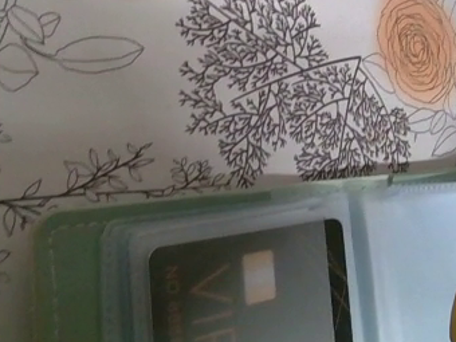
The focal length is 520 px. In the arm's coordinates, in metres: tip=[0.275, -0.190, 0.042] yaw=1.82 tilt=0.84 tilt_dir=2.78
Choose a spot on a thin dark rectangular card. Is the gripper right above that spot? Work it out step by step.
Thin dark rectangular card: at (252, 327)
Going straight down, the gripper lands at: (186, 291)
Offset right in the picture ≈ 0.017 m
Offset up in the picture ≈ -0.010 m
Picture right, in the arm's axes = (cos(yaw), sin(yaw)) = (cos(1.82), sin(1.82)) = (-0.247, 0.969)
Picture up, in the arm's axes = (-sin(yaw), cos(yaw)) = (-0.969, -0.247)
Move = offset right × picture right + offset up × picture up = 0.017 × (-0.247, 0.969) + (-0.010) × (-0.969, -0.247) = (0.005, 0.019) m
Goal = tip + move = (0.275, -0.190) + (0.005, 0.019) = (0.280, -0.171) m
Length of the move = √(0.005² + 0.019²) = 0.01965 m
Lined up (within 0.02 m)? 0.01965 < 0.02, so yes
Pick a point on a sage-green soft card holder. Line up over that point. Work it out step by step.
Sage-green soft card holder: at (79, 256)
Going straight down, the gripper lands at: (186, 291)
Offset right in the picture ≈ -0.020 m
Offset up in the picture ≈ 0.007 m
Picture right, in the arm's axes = (cos(yaw), sin(yaw)) = (cos(1.82), sin(1.82)) = (-0.247, 0.969)
Picture up, in the arm's axes = (-sin(yaw), cos(yaw)) = (-0.969, -0.247)
Move = offset right × picture right + offset up × picture up = -0.020 × (-0.247, 0.969) + 0.007 × (-0.969, -0.247) = (-0.002, -0.021) m
Goal = tip + move = (0.275, -0.190) + (-0.002, -0.021) = (0.273, -0.211) m
Length of the move = √((-0.002)² + (-0.021)²) = 0.021 m
Lined up already (within 0.02 m)? 0.021 ≥ 0.02, so no
